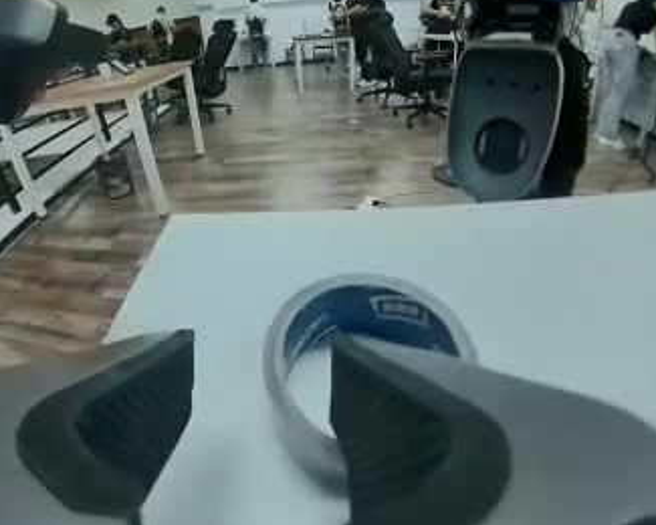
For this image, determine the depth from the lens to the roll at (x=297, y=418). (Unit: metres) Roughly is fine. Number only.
0.1
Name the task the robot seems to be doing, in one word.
Grasping
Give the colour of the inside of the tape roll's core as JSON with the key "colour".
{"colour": "blue"}
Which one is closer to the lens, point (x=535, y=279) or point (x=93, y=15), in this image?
point (x=535, y=279)
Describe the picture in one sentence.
A gripper with two dark-padded fingers reaches toward a roll of tape on a white table, with desks, office chairs and several people in a wood-floored room behind it.
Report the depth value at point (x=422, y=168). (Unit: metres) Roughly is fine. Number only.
2.0
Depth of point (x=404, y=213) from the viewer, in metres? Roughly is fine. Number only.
0.3
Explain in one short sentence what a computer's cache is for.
A cache keeps frequently used data close at hand so it can be accessed faster.
